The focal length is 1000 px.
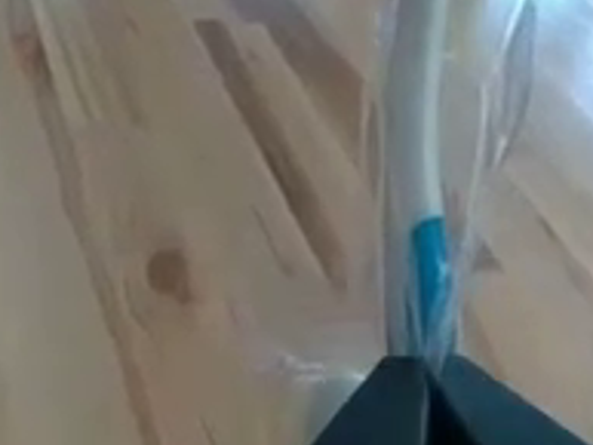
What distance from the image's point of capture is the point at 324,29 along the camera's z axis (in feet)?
1.992

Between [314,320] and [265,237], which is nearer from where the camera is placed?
[314,320]

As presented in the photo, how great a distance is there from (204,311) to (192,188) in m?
0.081

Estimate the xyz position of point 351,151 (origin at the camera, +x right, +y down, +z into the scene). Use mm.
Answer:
(29, -36, 500)

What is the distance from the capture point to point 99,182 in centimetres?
43.5

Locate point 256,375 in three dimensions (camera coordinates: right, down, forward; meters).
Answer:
(-0.014, 0.055, 0.360)

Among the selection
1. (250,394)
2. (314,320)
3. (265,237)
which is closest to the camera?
(250,394)

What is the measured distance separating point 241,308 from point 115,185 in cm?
8.9

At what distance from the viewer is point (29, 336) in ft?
1.155

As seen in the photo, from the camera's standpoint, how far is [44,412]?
0.325m

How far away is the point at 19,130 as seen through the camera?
0.451 m

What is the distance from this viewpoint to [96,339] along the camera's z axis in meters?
0.357

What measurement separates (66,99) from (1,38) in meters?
0.064

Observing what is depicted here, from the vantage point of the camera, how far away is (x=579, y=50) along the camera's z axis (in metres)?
0.672

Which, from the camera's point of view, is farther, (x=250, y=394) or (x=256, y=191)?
(x=256, y=191)

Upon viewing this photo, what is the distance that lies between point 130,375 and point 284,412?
5.5cm

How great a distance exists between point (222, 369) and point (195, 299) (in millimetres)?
38

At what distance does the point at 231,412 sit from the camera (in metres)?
0.343

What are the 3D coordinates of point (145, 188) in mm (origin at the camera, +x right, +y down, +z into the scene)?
(-65, -15, 438)

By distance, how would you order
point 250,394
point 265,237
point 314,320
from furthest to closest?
point 265,237, point 314,320, point 250,394

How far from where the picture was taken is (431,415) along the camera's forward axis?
8.9 cm

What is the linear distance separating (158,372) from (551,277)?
0.641 ft

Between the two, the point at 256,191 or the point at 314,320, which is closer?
the point at 314,320
